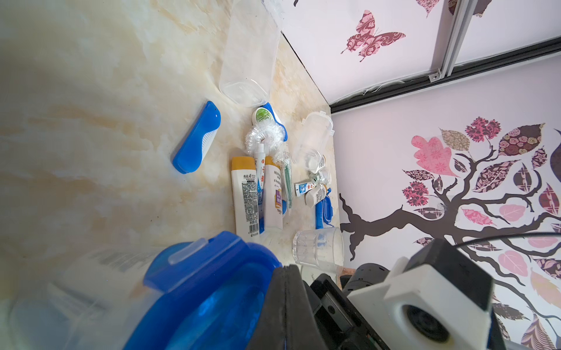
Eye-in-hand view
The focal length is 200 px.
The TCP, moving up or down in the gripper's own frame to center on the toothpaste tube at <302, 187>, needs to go 17 centimeters down.
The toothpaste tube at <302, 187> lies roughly 38 centimeters from the fingertips.
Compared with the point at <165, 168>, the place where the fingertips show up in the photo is lower.
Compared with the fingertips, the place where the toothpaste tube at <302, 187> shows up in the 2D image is higher.
